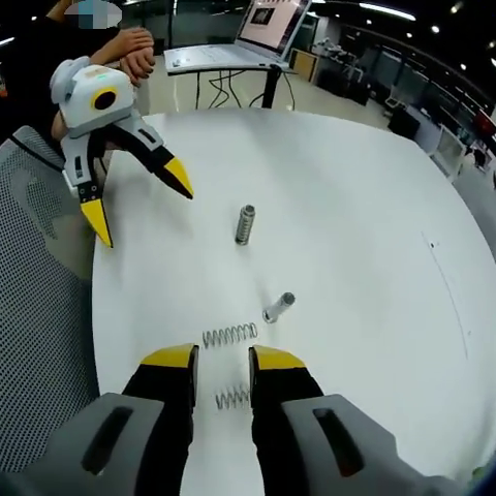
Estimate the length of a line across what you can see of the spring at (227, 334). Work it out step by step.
True size ~ 5.5 cm
Edge pixels: (202, 340), (256, 329)
Size in pixels = sqrt((256 - 202)**2 + (340 - 329)**2) = 55 px
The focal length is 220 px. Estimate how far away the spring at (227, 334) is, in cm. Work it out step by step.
Distance from the camera = focal length * true size / size in pixels = 220 * 5.5 / 55 = 22.0 cm
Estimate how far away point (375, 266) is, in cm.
25.7
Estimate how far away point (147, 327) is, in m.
0.206
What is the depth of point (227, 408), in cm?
16.8
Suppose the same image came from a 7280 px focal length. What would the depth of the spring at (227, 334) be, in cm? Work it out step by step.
Distance from the camera = focal length * true size / size in pixels = 7280 * 5.5 / 55 = 728.0 cm
